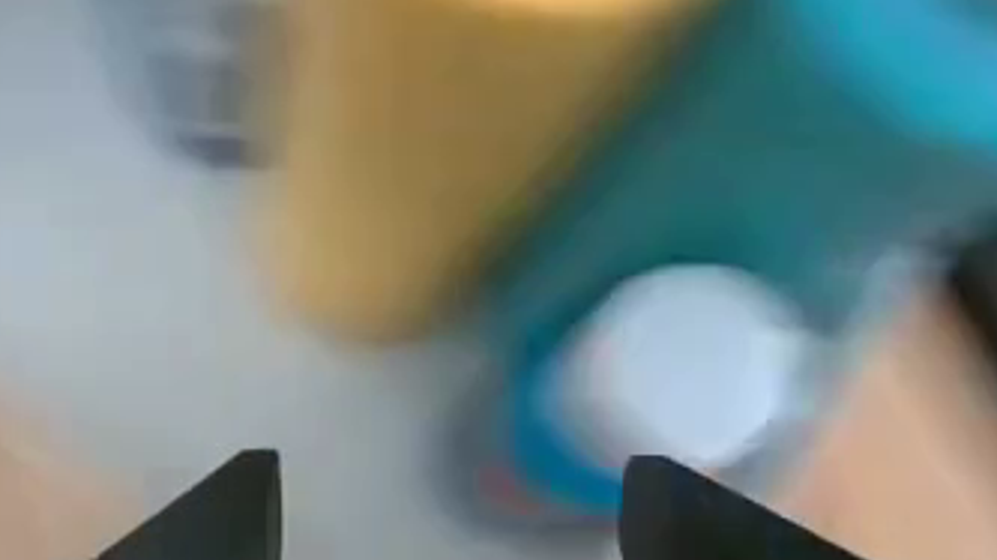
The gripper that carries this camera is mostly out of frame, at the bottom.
Q1. Is it an upward or downward move in the gripper's image to point at the white cap seen at [678, 369]? Answer in a sentence.
A1. Shift up, then it points at the white cap seen at [678, 369].

Q2. Give the lateral move that would center the gripper on the white cap seen at [678, 369]. Use mm. Tell me briefly.
A2. Just about 30 millimetres right.

Q3. How far does the hand have to reach forward to get level with the white cap seen at [678, 369] (mm)? Tell me briefly.
A3. Approximately 28 millimetres.

